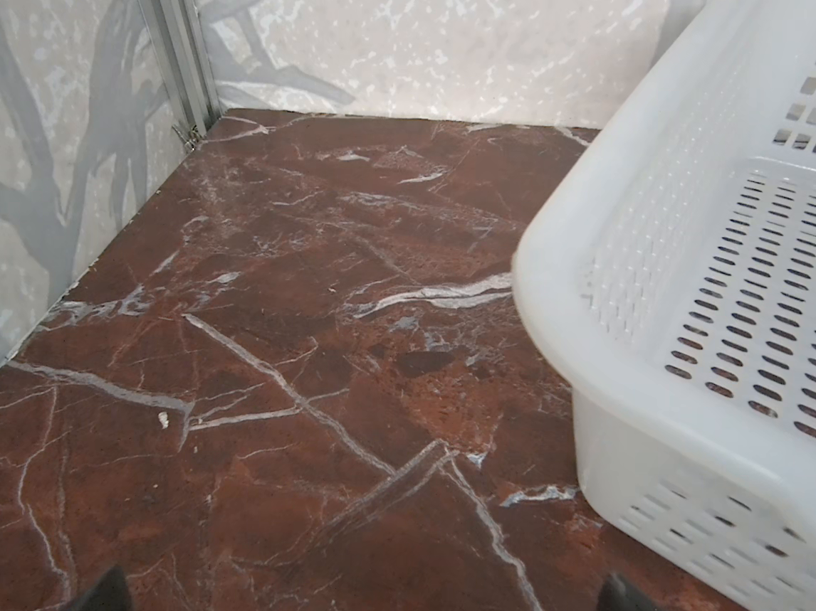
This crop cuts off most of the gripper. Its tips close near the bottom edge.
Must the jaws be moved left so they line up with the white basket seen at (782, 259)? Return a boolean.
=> false
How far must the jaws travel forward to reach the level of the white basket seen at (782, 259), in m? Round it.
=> 0.19
